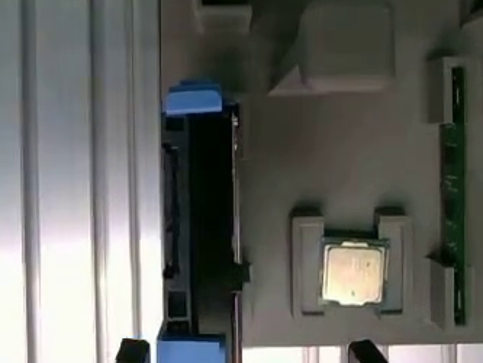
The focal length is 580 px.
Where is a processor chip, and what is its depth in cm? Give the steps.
Pixel: (353, 264)
Edge pixels: (351, 306), (356, 243)
Size in the image = sqrt((356 - 351)^2 + (306 - 243)^2) = 63 px
True size: about 3.4 cm
Depth = focal length * true size / size in the image = 580 * 3.4 / 63 = 31.3 cm
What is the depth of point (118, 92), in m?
0.33
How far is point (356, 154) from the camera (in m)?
0.32
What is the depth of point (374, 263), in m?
0.31
